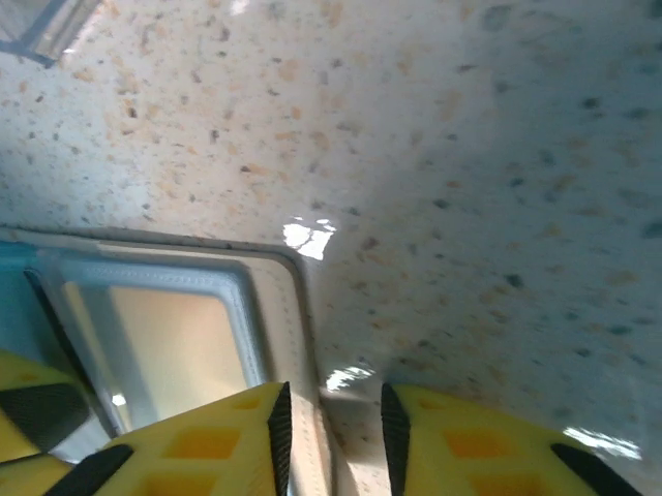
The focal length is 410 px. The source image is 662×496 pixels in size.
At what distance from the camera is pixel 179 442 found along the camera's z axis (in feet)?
0.221

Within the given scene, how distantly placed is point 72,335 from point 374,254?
11.0 cm

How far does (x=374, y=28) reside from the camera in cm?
6.0

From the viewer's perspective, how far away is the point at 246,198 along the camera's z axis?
84 mm

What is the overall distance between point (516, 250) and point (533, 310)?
12 mm

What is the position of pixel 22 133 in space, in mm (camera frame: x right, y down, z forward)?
(-83, -32, 107)

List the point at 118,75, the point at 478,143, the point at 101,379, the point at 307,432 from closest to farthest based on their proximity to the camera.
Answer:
the point at 478,143 → the point at 118,75 → the point at 307,432 → the point at 101,379

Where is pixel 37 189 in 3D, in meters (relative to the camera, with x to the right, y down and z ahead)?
(-0.085, -0.018, 0.115)

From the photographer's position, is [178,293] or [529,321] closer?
[529,321]

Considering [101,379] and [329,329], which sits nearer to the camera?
[329,329]

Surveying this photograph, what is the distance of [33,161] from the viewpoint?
11.0 cm

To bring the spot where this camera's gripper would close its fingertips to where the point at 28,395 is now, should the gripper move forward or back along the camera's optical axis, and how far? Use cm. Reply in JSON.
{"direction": "forward", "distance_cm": 2.6}

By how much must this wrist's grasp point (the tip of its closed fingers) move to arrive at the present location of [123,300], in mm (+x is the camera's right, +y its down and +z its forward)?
(-59, -21, 18)

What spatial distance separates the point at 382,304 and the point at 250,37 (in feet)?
0.179

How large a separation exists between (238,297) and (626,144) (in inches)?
2.99

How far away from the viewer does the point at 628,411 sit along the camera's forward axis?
0.069 meters

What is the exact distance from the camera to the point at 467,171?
0.064 metres

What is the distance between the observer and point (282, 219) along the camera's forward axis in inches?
3.26

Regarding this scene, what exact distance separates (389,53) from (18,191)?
11.9 cm

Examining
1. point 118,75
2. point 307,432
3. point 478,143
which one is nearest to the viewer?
point 478,143

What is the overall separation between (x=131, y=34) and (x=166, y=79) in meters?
0.011

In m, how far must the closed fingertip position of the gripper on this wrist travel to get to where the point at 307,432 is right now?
0.021

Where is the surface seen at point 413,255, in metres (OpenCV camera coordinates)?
(0.015, 0.001, 0.074)

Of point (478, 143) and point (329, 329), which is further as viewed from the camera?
point (329, 329)

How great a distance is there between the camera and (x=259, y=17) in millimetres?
67

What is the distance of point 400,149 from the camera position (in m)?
0.067

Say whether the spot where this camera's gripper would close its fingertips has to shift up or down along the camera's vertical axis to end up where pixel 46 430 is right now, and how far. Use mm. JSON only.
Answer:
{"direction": "down", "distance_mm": 21}
